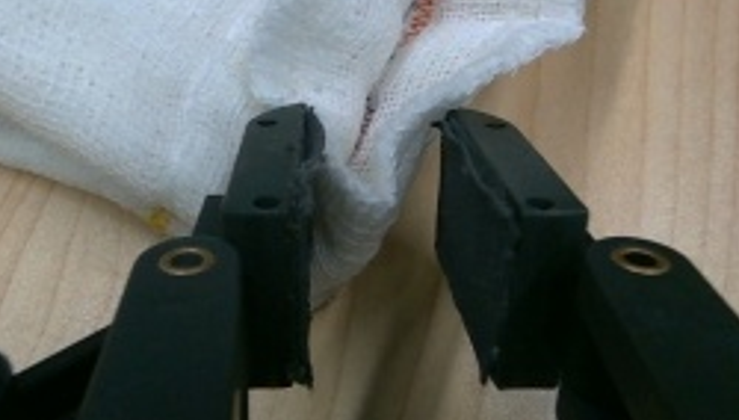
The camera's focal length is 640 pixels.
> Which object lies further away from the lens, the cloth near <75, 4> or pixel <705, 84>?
Pixel <705, 84> is deeper.
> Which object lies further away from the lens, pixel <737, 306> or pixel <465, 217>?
Pixel <737, 306> is deeper.
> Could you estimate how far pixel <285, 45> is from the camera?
Approximately 10cm.
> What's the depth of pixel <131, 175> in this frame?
Roughly 10cm.
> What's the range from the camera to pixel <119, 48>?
It's about 10cm away.
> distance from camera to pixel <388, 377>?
Its depth is about 11cm.
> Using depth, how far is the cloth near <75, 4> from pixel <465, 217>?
~7cm
